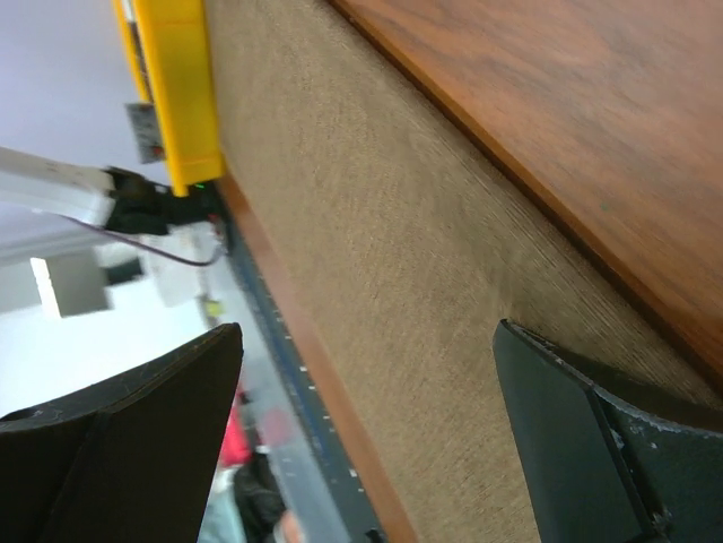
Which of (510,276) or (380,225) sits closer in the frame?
(510,276)

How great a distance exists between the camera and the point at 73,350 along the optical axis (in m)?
2.423

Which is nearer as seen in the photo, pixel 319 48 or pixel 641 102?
pixel 641 102

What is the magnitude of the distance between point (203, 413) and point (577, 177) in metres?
0.115

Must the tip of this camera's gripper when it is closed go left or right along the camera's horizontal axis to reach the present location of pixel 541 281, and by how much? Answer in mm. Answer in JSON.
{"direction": "right", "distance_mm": 53}

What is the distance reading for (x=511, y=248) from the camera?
14.2cm

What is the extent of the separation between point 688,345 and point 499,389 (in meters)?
0.077

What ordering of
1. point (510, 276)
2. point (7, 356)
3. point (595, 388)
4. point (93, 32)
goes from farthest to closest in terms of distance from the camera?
1. point (7, 356)
2. point (93, 32)
3. point (510, 276)
4. point (595, 388)

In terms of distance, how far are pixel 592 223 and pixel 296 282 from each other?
0.299 m

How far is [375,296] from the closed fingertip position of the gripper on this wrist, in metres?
0.096

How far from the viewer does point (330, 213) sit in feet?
0.886

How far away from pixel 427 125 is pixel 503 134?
38mm

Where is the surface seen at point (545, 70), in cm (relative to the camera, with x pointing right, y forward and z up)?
(4.5, 11.4, 5.4)

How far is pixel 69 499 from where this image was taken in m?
0.065

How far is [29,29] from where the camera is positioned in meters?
0.664

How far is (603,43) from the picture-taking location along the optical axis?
0.099m

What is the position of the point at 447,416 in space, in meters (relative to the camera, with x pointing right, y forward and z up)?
(0.037, 0.209, -0.065)

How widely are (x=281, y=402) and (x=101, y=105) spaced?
0.623 m

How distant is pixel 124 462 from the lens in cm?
7.9

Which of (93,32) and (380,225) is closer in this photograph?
(380,225)

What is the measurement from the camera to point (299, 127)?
0.277 m

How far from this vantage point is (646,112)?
9.5 cm

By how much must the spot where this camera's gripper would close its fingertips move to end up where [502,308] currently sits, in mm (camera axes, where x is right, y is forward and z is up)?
(47, 5, 8)

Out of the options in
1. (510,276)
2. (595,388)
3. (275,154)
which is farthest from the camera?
(275,154)

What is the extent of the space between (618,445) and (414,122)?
132 mm

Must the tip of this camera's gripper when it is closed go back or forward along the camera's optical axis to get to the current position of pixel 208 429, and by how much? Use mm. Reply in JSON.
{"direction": "back", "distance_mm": 30}

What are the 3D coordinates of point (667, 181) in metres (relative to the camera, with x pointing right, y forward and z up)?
(0.064, 0.095, 0.021)
